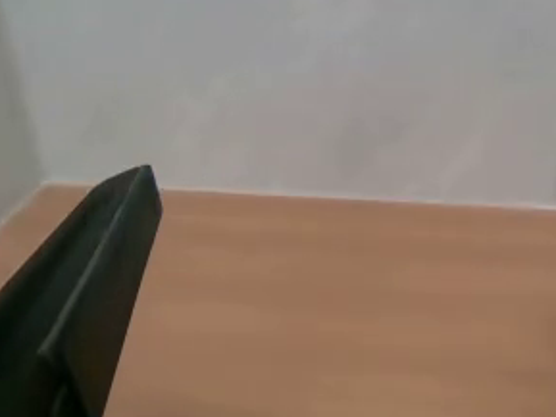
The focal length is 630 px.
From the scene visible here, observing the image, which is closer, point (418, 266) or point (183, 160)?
point (418, 266)

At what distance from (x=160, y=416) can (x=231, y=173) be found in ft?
1.464

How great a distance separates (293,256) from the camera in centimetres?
81.0

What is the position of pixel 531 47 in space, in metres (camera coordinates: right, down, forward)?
(0.329, -0.210, 0.777)

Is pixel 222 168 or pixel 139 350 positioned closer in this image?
pixel 139 350

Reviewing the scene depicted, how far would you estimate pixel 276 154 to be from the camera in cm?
93.7

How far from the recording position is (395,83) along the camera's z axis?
2.754 ft

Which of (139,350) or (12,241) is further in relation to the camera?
(12,241)

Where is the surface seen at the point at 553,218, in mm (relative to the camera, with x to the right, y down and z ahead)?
(395, 14, 857)

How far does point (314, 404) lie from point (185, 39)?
0.521 meters

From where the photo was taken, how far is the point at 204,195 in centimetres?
95.9

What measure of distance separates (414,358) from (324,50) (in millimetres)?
424

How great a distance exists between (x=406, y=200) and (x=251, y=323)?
1.131ft

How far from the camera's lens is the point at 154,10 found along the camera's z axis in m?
0.855

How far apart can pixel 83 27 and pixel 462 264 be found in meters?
0.605

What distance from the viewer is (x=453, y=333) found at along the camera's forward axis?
670mm

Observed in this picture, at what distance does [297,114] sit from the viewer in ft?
2.934

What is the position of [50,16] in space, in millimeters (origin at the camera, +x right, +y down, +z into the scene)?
(-308, -264, 891)

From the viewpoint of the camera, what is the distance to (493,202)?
2.964 ft

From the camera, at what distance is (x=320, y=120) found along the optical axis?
2.923ft

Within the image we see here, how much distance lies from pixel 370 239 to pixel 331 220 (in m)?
0.072
